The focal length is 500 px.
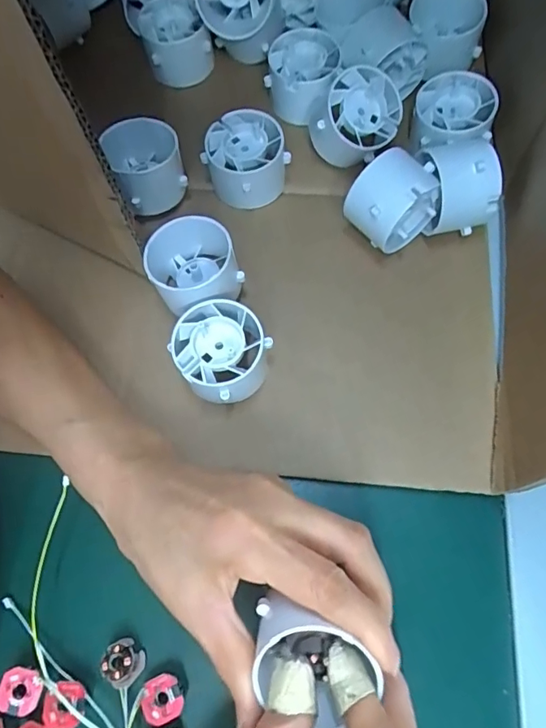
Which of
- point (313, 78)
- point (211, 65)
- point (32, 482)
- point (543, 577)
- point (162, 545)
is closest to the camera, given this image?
point (162, 545)

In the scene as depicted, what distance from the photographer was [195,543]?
7.58 inches

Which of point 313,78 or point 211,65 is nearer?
point 313,78

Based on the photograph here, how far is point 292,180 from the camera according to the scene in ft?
1.100

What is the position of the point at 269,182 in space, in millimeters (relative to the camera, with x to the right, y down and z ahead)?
(-2, -113, 308)

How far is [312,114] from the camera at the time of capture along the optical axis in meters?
0.324

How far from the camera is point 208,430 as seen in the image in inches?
10.73

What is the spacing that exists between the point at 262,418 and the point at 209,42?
25.9 centimetres

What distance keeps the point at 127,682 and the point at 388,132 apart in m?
0.334

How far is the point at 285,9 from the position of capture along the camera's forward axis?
351 mm

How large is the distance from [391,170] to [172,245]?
0.132 m

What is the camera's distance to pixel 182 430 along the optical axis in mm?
267

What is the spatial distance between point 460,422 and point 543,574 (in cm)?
8.7

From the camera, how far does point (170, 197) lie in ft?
1.032

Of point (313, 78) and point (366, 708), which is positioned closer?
point (366, 708)

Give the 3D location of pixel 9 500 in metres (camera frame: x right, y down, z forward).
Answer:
(-0.151, 0.078, 0.284)

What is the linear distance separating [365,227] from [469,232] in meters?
0.065

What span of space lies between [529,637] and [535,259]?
206mm

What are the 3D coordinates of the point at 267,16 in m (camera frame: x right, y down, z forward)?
(-0.004, -0.231, 0.331)

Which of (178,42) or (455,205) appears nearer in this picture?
(455,205)

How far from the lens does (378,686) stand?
18.6cm

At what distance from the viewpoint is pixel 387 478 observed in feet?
0.886

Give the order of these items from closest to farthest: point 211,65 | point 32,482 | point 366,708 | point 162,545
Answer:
point 366,708 < point 162,545 < point 32,482 < point 211,65
